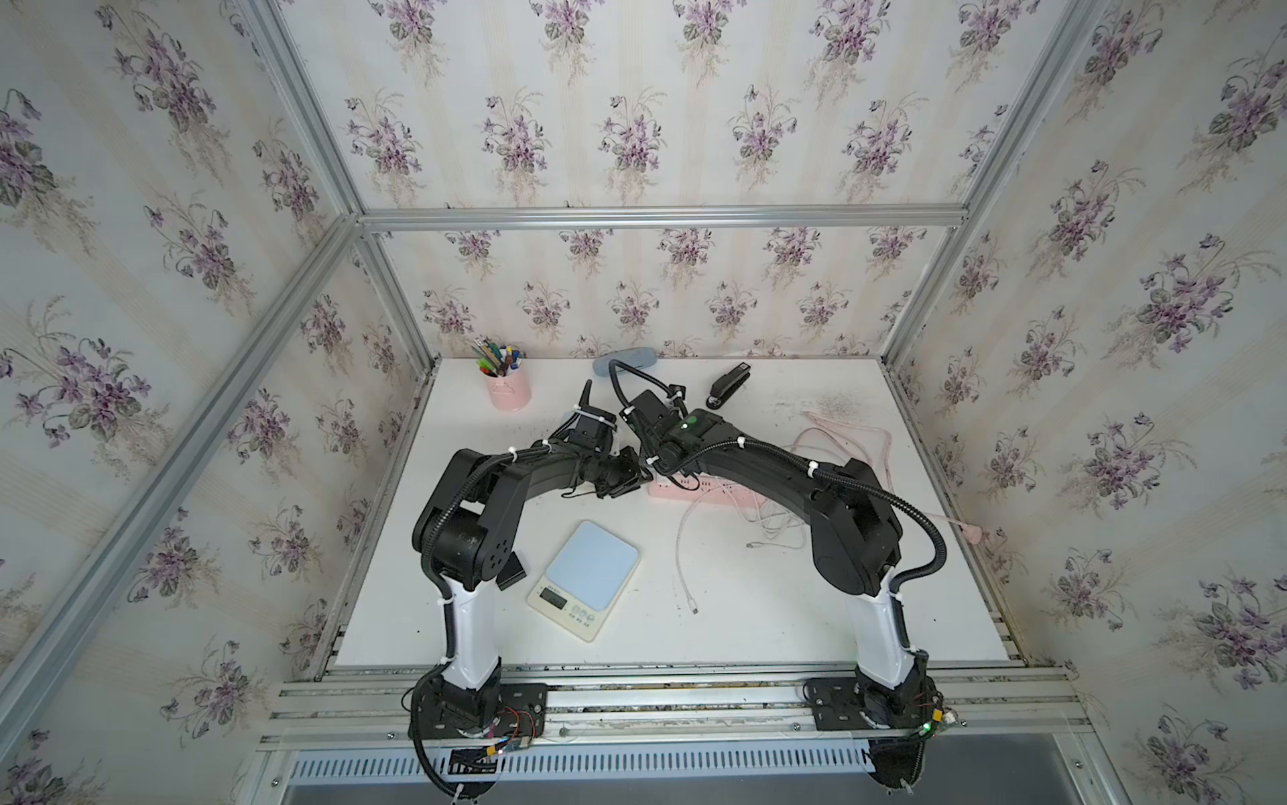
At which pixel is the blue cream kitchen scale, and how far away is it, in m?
(578, 590), 0.835 m
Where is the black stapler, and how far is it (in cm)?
(730, 382), 112.4 cm
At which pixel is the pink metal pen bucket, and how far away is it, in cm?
(512, 391), 105.2 cm
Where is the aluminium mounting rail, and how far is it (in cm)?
(592, 706), 75.5 cm
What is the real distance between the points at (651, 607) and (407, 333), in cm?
82.5
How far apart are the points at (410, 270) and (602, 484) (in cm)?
64.4
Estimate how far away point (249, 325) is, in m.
0.715
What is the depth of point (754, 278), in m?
1.103
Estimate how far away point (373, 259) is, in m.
0.992
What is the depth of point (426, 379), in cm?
121.5
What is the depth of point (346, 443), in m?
0.943
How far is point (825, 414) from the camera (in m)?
1.117
